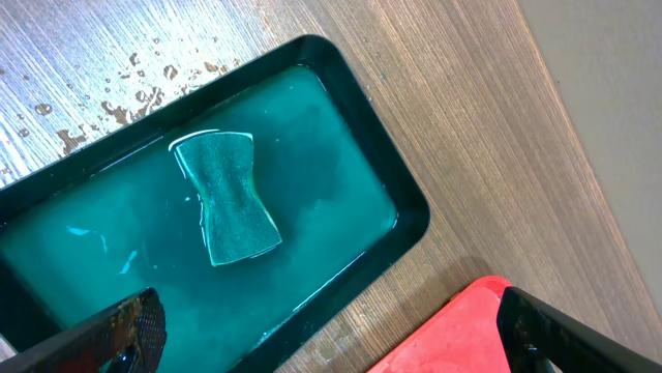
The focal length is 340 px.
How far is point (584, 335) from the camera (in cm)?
6.6
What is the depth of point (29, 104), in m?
0.22
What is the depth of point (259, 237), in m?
0.24
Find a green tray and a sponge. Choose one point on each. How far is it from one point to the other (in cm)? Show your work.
Green tray: at (331, 176), depth ≈ 29.4 cm
Sponge: at (228, 198), depth ≈ 23.5 cm
Offset across the image ≈ 7.4 cm
Depth offset = 29.4 - 23.5 = 5.9 cm
Distance = √(offset across the image² + depth offset²) = √(7.4² + 5.9²) = 9.5 cm
